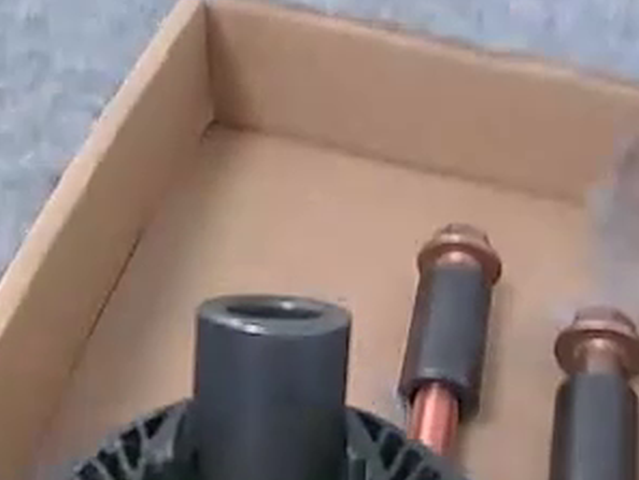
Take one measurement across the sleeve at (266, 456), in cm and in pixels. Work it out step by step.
True size ≈ 1.9 cm
Edge pixels: (191, 455), (346, 459)
Size in pixels = sqrt((346 - 191)^2 + (459 - 455)^2) = 155 px
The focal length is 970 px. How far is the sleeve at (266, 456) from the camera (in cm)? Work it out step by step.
Distance from the camera = focal length * true size / size in pixels = 970 * 1.9 / 155 = 11.9 cm
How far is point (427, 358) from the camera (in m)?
0.22
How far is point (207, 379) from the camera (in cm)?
11.3
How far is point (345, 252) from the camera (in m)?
0.26
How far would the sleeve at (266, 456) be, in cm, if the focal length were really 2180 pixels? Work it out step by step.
Distance from the camera = focal length * true size / size in pixels = 2180 * 1.9 / 155 = 26.7 cm
